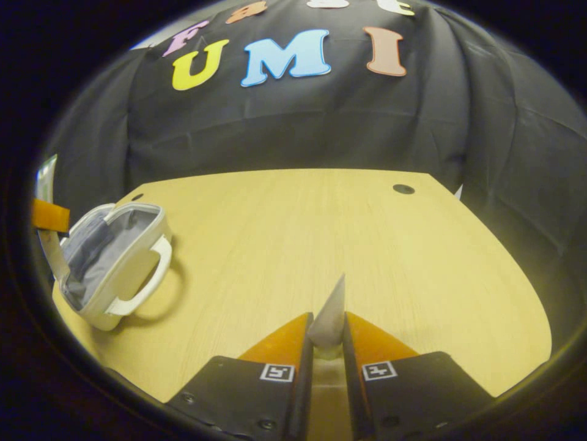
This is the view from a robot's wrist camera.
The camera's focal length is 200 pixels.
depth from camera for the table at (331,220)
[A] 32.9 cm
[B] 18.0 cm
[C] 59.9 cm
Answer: [A]
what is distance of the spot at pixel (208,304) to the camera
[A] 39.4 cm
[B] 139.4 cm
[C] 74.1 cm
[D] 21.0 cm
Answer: [D]
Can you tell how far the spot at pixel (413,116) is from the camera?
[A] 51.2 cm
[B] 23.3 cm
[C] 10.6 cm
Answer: [A]
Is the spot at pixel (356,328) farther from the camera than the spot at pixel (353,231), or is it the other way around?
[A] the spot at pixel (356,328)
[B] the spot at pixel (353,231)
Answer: [B]
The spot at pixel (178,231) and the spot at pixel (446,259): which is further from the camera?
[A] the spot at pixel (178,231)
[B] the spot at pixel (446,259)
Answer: [A]
